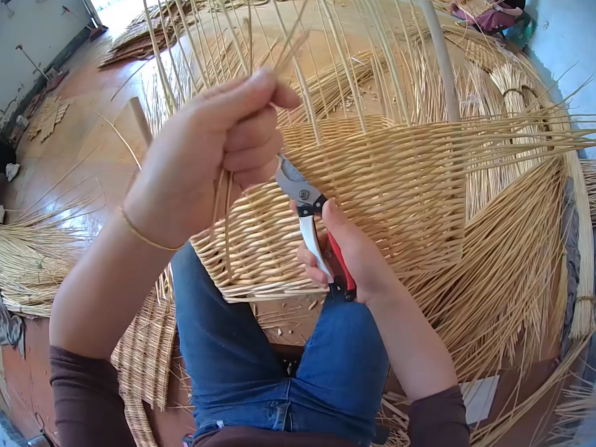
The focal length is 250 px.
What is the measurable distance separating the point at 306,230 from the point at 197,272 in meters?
0.220

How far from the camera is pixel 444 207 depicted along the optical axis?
29.9cm

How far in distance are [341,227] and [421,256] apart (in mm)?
162

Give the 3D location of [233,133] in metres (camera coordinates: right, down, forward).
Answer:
(-0.038, -0.053, 0.138)

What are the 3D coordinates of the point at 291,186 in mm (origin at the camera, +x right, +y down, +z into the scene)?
(-8, -43, 283)

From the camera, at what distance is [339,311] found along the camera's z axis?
0.423 meters

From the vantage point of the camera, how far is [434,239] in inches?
12.74

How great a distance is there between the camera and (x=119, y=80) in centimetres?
123.7

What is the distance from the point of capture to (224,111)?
126 millimetres

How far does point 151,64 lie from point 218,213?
1.942 metres

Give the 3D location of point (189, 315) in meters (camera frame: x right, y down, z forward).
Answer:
(-0.186, 0.160, 0.382)

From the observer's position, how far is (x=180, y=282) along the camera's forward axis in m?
0.398

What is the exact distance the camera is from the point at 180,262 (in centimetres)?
40.1

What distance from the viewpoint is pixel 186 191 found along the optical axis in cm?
12.9

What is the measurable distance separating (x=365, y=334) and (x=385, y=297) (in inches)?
6.56

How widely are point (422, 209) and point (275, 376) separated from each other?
387 millimetres

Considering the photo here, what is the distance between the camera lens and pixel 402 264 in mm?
338

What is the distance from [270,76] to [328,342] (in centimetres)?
41.4
